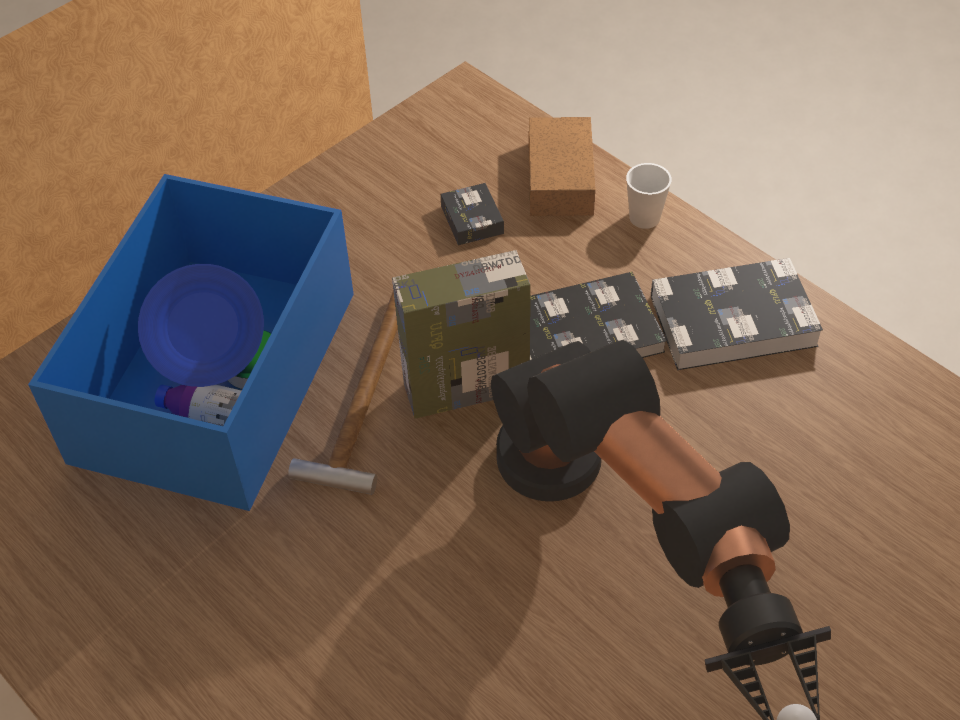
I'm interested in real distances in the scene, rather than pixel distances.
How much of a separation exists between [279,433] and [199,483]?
0.12m

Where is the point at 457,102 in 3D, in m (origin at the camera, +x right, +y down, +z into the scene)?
(-0.037, -0.419, 2.164)

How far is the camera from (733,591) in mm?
1391

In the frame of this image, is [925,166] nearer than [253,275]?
No

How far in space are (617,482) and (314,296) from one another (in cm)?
46.2

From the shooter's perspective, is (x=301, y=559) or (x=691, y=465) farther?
(x=301, y=559)

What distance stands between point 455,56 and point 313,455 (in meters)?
1.71

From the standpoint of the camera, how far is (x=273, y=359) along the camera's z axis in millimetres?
1648

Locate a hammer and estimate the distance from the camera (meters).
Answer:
[353,421], 1.736 meters

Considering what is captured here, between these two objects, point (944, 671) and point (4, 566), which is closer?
point (944, 671)

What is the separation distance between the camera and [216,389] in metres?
1.73

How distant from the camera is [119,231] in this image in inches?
89.79

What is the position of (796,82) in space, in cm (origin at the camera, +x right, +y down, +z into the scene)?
(74.1, -64.9, 311.3)

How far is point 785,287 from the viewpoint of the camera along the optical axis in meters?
1.85

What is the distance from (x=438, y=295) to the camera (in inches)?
63.57

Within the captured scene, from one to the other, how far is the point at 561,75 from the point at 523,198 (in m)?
1.21

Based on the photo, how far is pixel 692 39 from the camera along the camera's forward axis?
10.568ft

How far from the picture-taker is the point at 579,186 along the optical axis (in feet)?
6.42
